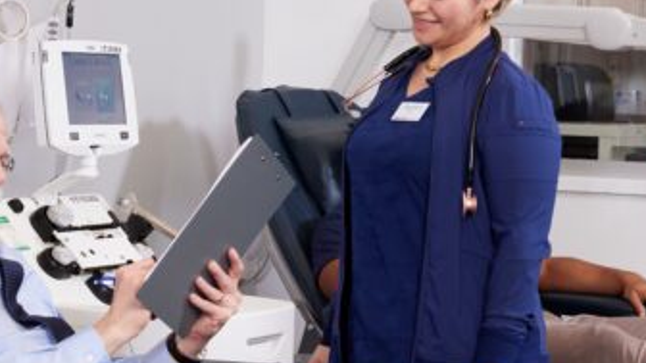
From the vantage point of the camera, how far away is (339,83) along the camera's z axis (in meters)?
4.17

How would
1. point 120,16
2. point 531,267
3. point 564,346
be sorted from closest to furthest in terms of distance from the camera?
point 531,267, point 564,346, point 120,16

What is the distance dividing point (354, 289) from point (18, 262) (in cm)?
50

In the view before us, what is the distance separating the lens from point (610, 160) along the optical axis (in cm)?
426

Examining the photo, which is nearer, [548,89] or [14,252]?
[14,252]

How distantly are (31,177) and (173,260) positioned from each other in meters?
1.53

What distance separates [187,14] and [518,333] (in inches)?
80.2

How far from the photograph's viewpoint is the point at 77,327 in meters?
2.96

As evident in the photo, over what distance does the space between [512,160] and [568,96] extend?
7.12ft

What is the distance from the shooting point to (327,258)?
3304mm

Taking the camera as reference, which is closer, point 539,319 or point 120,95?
point 539,319

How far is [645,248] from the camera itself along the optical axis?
3994mm

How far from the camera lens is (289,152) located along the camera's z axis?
3.58 m

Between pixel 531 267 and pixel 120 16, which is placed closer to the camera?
pixel 531 267

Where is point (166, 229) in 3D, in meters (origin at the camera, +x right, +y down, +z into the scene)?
(-0.31, 0.10, 3.35)

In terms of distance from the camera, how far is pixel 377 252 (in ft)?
8.07

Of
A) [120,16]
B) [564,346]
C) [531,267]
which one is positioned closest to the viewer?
[531,267]

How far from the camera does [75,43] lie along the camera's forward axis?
329cm

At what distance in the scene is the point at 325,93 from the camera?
12.6 feet

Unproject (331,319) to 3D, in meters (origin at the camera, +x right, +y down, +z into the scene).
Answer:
(0.01, 0.21, 2.60)

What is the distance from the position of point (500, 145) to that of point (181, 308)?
50 cm

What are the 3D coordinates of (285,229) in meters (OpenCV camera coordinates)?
(-0.08, 0.10, 3.42)

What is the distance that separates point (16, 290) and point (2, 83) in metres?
0.98
